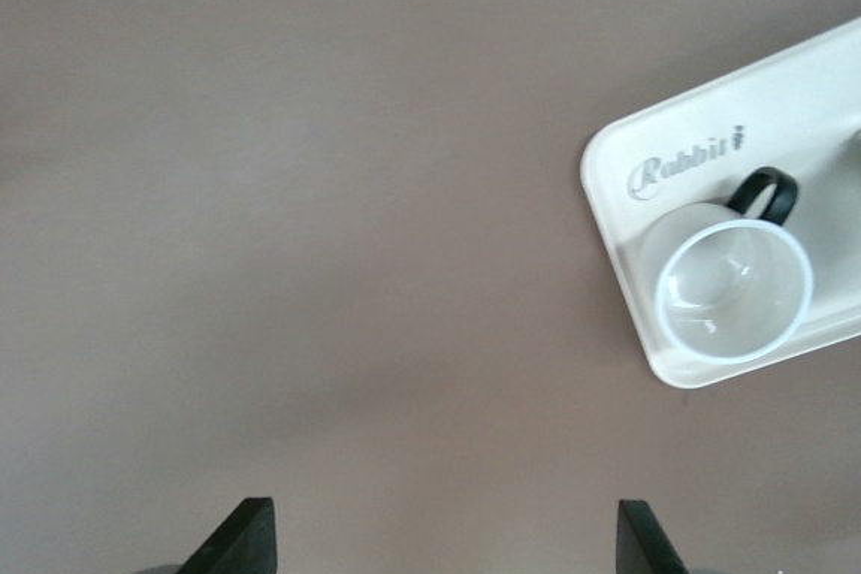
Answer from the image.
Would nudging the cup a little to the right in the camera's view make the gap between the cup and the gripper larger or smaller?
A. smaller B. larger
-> B
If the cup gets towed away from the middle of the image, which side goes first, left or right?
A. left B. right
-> B
